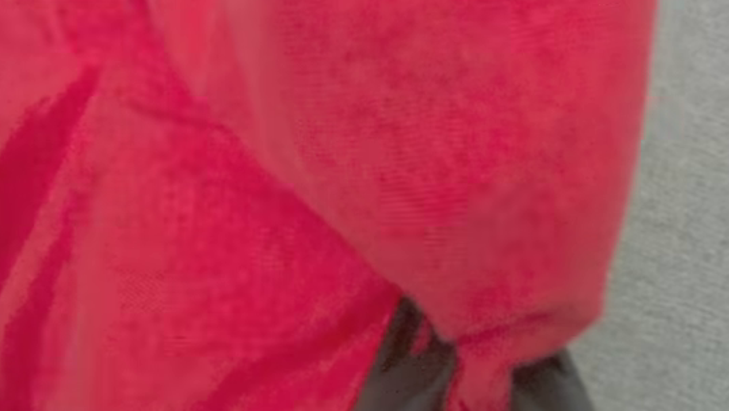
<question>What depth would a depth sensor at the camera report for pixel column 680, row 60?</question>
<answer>It's roughly 22.1 centimeters from the lens.</answer>
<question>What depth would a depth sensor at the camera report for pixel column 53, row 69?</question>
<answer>It's roughly 17.4 centimeters from the lens.</answer>
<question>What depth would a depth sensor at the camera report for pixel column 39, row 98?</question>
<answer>It's roughly 17.3 centimeters from the lens.</answer>
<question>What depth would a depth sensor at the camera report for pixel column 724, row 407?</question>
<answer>It's roughly 19.0 centimeters from the lens.</answer>
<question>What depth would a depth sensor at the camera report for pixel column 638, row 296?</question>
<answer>It's roughly 19.8 centimeters from the lens.</answer>
